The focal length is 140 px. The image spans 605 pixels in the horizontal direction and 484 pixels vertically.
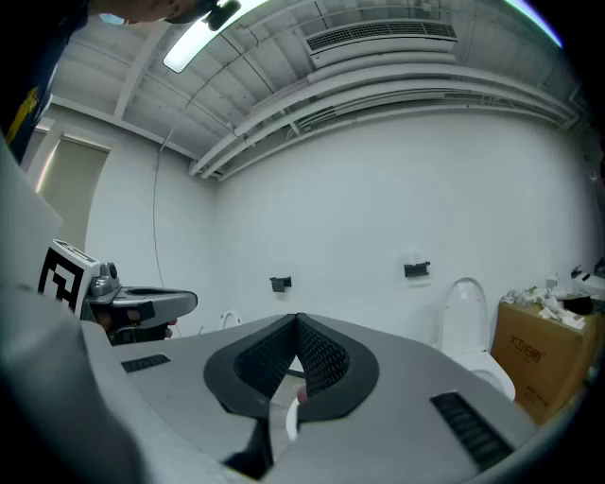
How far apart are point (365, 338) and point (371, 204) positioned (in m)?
1.162

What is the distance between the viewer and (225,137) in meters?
1.149

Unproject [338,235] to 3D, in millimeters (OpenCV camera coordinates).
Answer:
(318, -63, 1136)

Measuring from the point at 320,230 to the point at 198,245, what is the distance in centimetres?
148.9

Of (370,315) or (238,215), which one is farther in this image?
(238,215)

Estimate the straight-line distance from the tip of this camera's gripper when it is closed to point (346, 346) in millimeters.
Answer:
53

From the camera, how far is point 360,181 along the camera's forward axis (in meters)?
1.084

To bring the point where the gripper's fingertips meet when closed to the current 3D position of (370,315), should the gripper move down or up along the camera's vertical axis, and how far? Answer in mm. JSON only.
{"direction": "down", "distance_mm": 501}

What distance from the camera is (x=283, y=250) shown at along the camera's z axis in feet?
4.415

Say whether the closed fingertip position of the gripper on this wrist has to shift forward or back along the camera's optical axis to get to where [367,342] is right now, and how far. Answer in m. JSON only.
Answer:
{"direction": "back", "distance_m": 0.041}

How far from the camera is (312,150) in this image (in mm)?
1296

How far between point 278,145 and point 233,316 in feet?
6.222

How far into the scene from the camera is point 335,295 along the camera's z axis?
111.0 centimetres

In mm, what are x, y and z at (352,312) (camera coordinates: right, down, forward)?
(418, 546, 1040)

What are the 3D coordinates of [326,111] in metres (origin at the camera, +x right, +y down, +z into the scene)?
(0.258, -1.260, 1.065)

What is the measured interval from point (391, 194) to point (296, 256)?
0.951m

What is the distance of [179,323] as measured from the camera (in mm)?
1158

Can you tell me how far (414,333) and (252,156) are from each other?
2490 millimetres

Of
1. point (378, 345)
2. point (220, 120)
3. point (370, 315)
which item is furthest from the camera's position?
point (220, 120)

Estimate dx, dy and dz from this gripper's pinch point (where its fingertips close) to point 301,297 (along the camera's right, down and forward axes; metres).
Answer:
(0.021, 0.426, 1.130)

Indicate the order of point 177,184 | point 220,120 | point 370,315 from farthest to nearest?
point 177,184 > point 220,120 > point 370,315

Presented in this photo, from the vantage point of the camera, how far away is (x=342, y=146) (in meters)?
1.164

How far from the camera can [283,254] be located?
134.3 cm

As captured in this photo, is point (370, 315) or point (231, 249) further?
point (231, 249)

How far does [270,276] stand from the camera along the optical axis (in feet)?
4.549

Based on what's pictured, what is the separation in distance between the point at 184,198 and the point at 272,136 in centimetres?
135.0
